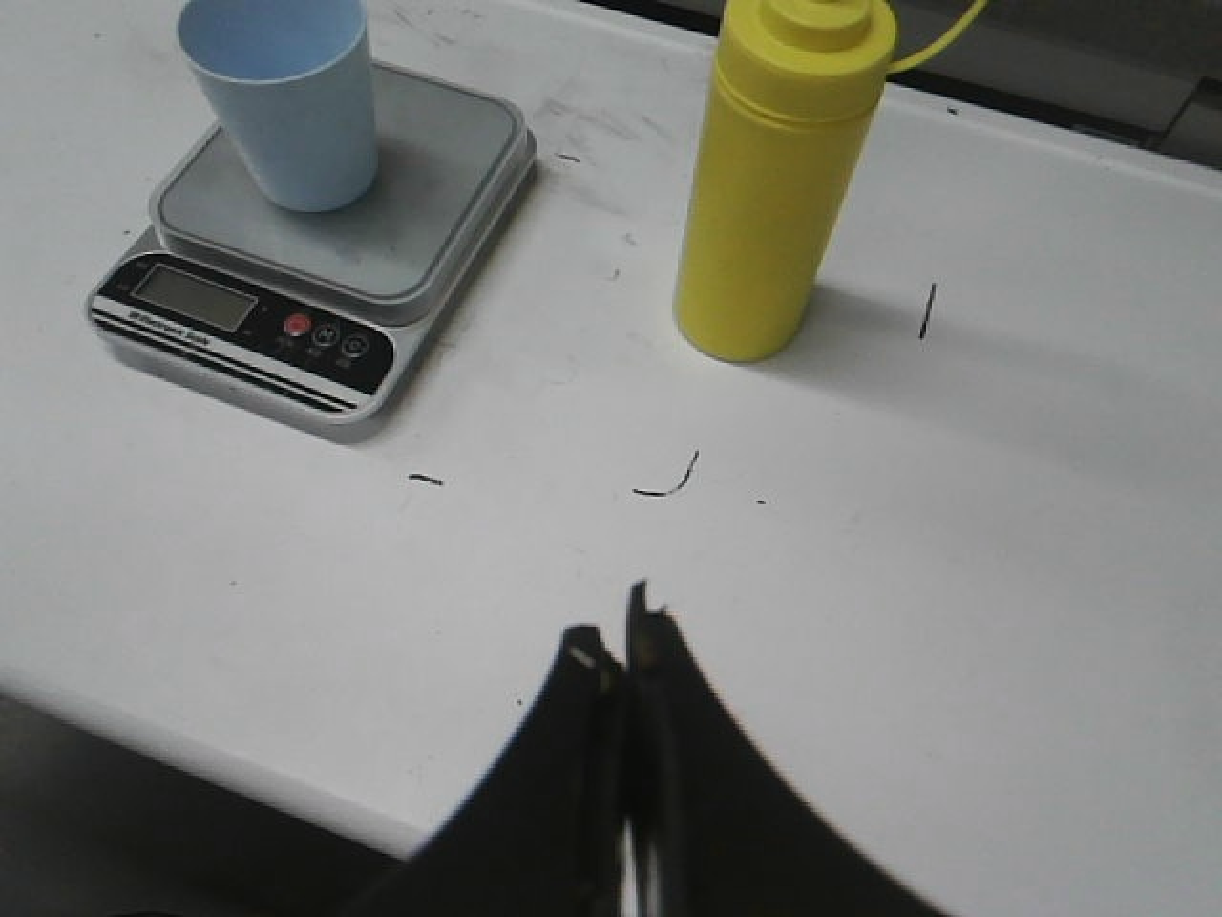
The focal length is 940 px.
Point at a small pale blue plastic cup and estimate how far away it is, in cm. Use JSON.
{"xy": [287, 86], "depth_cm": 36.5}
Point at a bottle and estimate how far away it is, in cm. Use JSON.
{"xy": [799, 65], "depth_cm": 31.5}
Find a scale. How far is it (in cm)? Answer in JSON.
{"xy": [298, 316], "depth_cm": 42.9}
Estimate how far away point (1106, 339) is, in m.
0.473
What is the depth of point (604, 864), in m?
0.068
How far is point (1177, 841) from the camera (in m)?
0.348
